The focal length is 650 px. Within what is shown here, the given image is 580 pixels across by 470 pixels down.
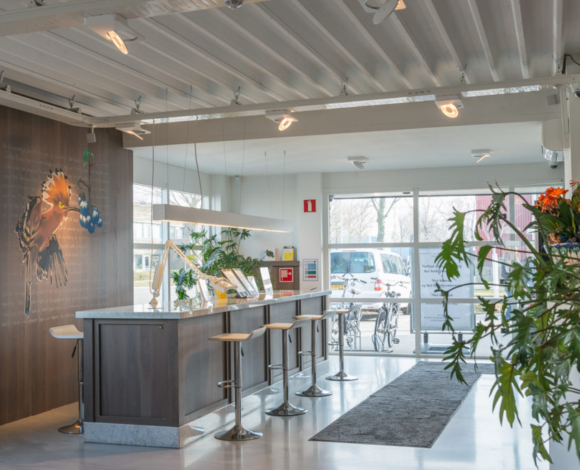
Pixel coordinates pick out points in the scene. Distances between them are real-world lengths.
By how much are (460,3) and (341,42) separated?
3.03 feet

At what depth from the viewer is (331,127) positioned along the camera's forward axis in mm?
7059

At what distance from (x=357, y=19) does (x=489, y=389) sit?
4.57 m

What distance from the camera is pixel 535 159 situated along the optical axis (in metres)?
9.16

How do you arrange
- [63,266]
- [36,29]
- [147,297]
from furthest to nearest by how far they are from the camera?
[147,297] > [63,266] > [36,29]

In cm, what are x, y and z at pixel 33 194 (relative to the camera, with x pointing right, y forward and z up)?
(-251, 632, 39)

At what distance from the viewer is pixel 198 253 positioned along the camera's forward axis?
10.0 m

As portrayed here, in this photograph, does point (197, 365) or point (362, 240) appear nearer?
point (197, 365)

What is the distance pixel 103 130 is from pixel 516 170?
587 cm

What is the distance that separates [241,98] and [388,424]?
11.2 feet

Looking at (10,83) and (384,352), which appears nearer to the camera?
(10,83)

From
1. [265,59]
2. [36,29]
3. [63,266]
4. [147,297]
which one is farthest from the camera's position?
[147,297]

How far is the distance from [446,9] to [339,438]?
3335 mm

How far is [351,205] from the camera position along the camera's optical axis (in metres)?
10.3

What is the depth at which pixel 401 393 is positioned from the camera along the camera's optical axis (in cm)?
701

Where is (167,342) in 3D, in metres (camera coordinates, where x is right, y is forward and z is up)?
(-0.97, 5.12, -0.85)

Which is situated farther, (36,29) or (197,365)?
(197,365)

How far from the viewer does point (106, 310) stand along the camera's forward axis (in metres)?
5.33

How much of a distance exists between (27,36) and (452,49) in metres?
3.16

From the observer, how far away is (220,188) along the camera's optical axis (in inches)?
409

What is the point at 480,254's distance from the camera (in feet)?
7.33

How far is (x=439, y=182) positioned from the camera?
9.82 metres

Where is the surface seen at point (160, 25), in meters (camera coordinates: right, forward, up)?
(-0.89, 4.44, 1.44)
